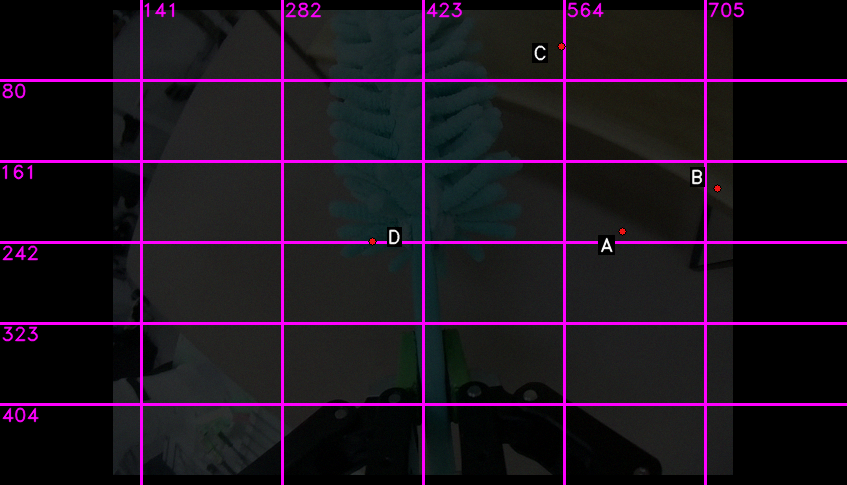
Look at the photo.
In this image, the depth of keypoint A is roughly 32.0 centimeters.
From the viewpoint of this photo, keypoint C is 19.3 centimeters away.
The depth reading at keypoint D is 15.3 centimeters.
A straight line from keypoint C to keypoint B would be 13.8 centimeters long.
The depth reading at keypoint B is 15.9 centimeters.
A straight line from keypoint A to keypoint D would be 28.4 centimeters long.
